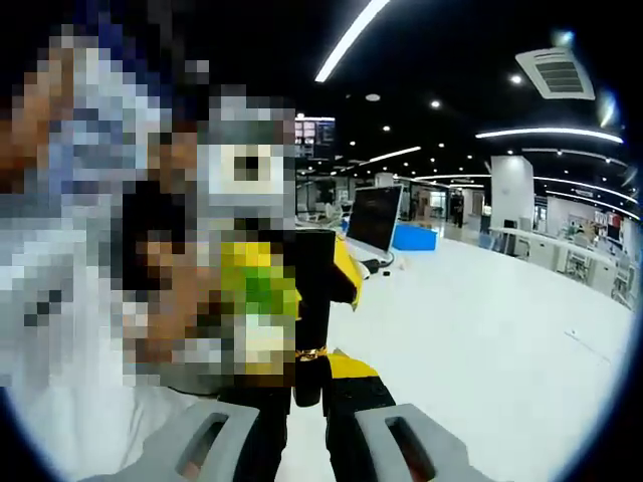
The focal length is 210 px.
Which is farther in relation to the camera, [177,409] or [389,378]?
[389,378]

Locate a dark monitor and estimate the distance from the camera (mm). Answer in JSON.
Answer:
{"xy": [373, 216], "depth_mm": 747}

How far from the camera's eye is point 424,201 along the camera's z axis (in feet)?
15.47

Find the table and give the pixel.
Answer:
(502, 340)

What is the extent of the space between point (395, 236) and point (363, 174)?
4575mm

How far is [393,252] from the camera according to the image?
844mm

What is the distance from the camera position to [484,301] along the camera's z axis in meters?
0.36

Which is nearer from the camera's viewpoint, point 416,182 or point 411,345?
point 411,345

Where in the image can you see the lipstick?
(311, 311)

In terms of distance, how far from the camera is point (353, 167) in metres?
4.90

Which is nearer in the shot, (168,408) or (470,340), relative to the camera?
(168,408)

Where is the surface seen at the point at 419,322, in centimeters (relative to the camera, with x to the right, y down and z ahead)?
(19.2, 12.6, 33.0)

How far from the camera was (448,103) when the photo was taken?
2.22m

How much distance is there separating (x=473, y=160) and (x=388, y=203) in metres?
5.82

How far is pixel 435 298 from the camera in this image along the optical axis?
0.41m

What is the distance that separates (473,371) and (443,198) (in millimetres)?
5648

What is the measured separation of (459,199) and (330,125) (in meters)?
4.79

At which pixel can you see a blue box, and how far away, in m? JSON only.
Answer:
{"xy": [413, 237], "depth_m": 0.872}

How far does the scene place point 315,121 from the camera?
1.38 meters

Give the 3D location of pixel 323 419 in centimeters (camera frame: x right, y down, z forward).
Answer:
(1.1, 16.9, 16.6)

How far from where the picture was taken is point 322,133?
1.42 metres
